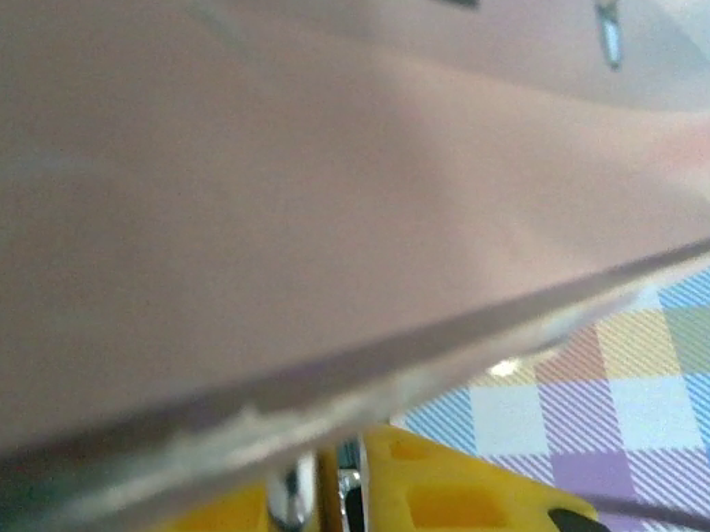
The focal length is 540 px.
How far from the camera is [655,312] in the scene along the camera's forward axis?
0.744 meters

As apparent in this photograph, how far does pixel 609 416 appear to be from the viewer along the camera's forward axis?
70.0cm

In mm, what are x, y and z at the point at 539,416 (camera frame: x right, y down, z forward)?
(239, 195, 713)

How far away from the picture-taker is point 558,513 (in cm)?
6.4

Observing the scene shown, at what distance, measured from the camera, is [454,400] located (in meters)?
0.740

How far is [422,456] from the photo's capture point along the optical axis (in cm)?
7.9

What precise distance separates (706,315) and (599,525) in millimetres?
798

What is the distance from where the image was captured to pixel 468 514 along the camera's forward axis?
74 millimetres

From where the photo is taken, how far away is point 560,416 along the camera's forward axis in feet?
2.326

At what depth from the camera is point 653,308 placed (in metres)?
0.746

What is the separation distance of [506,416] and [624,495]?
15.6 centimetres

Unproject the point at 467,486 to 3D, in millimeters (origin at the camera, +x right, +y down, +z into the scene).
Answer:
(15, 29, 72)

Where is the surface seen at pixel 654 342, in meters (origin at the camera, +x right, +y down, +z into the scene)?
(0.394, 0.101, 0.728)

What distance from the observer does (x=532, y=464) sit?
0.690 metres
